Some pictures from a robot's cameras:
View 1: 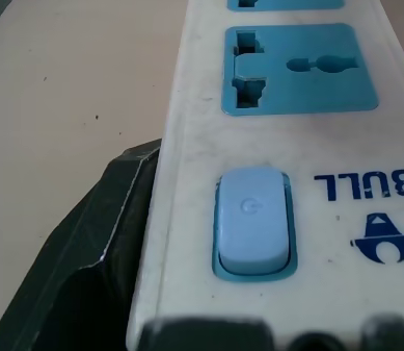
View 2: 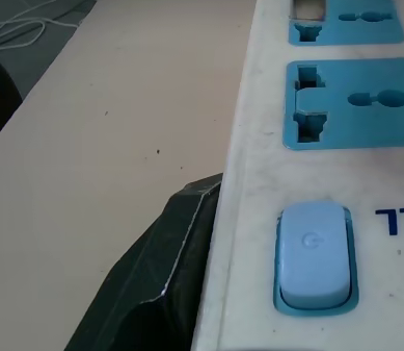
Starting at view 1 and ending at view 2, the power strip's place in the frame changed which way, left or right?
Right.
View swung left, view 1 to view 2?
Yes.
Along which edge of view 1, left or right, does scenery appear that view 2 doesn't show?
Right.
